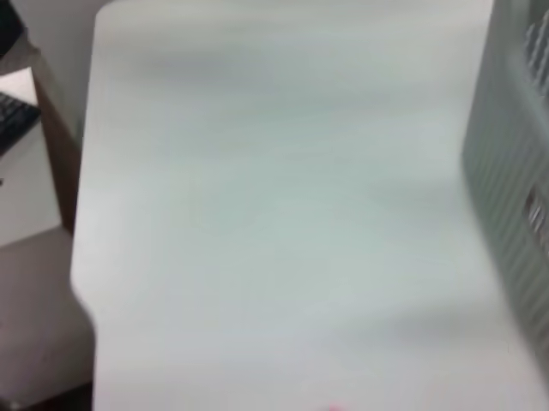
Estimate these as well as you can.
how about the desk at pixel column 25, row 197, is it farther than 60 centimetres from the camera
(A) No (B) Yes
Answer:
(B) Yes
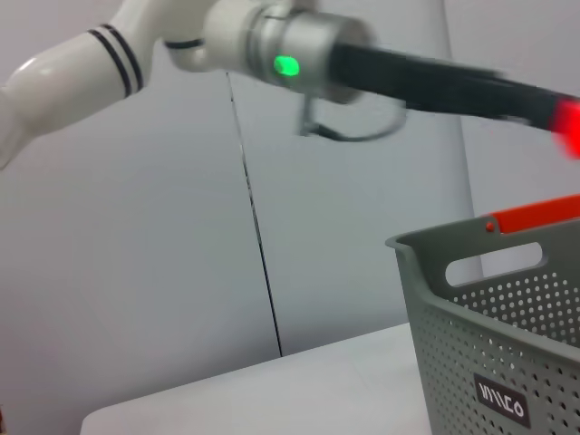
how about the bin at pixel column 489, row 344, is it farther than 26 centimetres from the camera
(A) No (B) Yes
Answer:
(B) Yes
